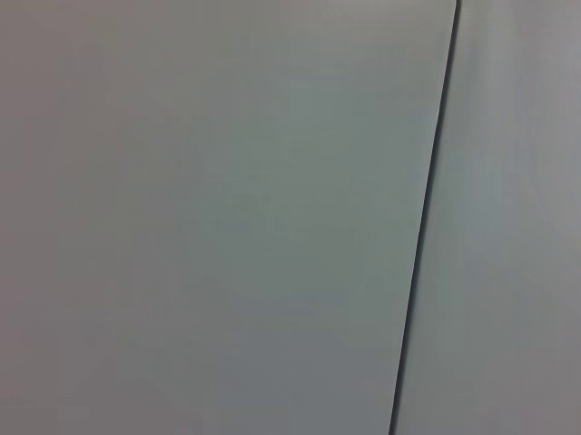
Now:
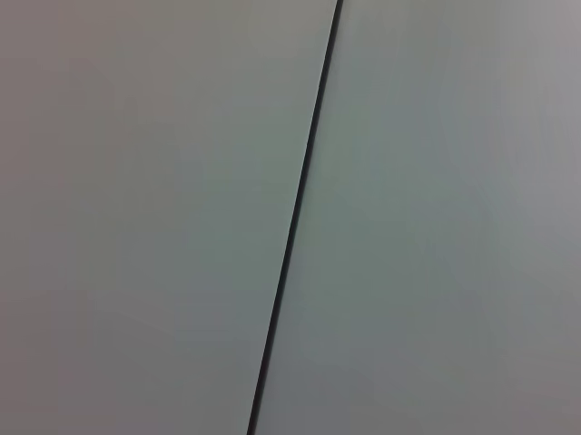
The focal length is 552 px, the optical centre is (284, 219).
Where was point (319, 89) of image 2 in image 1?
[422, 215]
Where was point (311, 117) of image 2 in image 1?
[416, 247]
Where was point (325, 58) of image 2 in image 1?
[427, 180]
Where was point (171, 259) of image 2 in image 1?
[280, 422]
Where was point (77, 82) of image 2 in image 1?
[189, 229]
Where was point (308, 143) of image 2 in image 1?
[413, 276]
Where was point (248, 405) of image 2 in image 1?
out of view
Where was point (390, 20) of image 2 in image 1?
[494, 138]
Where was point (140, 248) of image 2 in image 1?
[249, 411]
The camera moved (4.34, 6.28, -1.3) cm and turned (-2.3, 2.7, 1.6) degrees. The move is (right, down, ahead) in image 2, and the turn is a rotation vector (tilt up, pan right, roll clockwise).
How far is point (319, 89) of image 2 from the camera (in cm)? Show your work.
In image 1: (422, 215)
Lens distortion: small
Without the rotation = (422, 215) rotated by (2.3, -2.7, -1.6) degrees = (394, 190)
Disparity in y = 190 − 89 = 101 px
Pixels from centre = 190 − 219 = -29 px
Depth = (focal length × move down − pixels from centre × move ahead) / disparity = (552 × 6.28 − (-29) × (-1.3)) / 101 = (3466.56 − 37.7) / 101 = 3428.86 / 101 = 33.9 cm
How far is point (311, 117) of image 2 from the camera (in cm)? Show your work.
In image 1: (416, 247)
Lens distortion: small
Without the rotation = (416, 247) rotated by (2.3, -2.7, -1.6) degrees = (389, 221)
Disparity in y = 221 − 117 = 104 px
Pixels from centre = 221 − 219 = 2 px
Depth = (focal length × move down − pixels from centre × move ahead) / disparity = (552 × 6.28 − 2 × (-1.3)) / 104 = (3466.56 − (-2.6)) / 104 = 3469.16 / 104 = 33.4 cm
